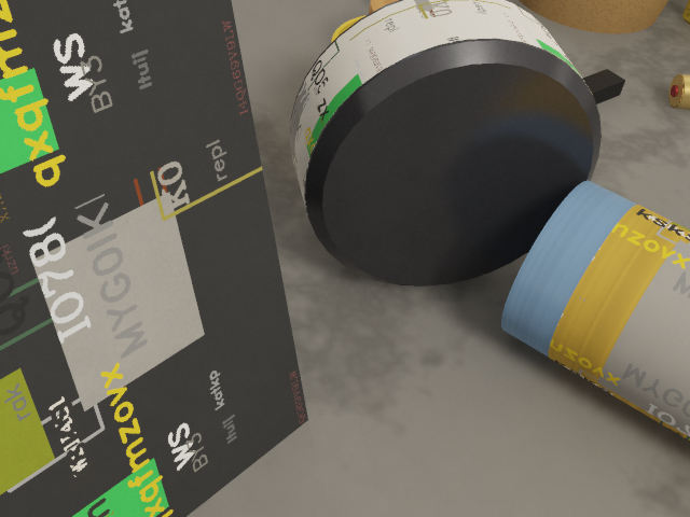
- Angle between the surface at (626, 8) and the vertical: 9 degrees
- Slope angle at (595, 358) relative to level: 86 degrees
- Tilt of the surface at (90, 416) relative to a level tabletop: 72 degrees
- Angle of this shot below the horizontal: 42 degrees
